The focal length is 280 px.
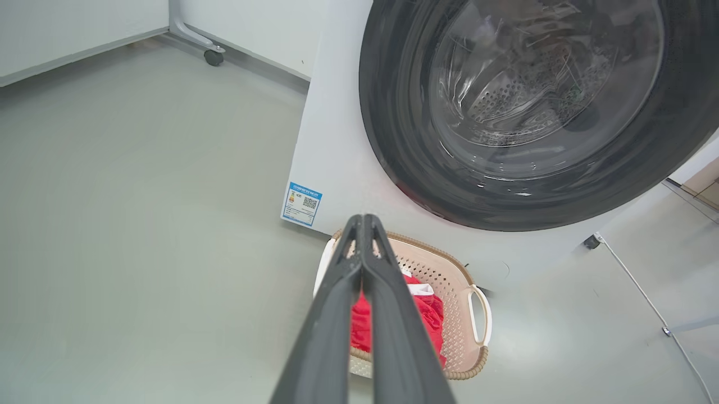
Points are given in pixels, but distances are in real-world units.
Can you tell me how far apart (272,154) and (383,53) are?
0.542 metres

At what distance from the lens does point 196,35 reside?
3.469ft

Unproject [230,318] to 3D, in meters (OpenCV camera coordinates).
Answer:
(-0.223, 0.178, 0.464)

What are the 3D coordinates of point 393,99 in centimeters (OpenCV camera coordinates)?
(4.6, -16.5, 38.7)

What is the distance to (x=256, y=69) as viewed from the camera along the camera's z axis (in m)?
1.121

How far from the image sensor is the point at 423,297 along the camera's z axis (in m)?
0.526

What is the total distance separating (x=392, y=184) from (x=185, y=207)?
44.1 cm

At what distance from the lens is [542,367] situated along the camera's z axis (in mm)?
635

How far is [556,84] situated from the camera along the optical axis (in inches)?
15.77

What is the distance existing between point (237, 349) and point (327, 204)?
0.301 m

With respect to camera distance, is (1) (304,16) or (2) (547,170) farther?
(1) (304,16)

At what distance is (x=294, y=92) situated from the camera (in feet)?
3.673

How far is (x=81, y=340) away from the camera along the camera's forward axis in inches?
14.35

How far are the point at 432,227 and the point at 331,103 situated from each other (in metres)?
0.307

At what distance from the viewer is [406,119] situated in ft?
1.337

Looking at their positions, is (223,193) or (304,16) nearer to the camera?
(223,193)

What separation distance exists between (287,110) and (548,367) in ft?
3.619

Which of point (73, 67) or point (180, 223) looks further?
point (73, 67)

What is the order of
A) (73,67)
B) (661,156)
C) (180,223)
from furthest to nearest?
1. (73,67)
2. (180,223)
3. (661,156)

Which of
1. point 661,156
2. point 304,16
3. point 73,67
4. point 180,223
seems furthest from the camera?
point 304,16

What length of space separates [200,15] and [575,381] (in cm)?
168.9

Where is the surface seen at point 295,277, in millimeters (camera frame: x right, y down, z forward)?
(-134, 129, 566)

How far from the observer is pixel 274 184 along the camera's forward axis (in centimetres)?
72.4
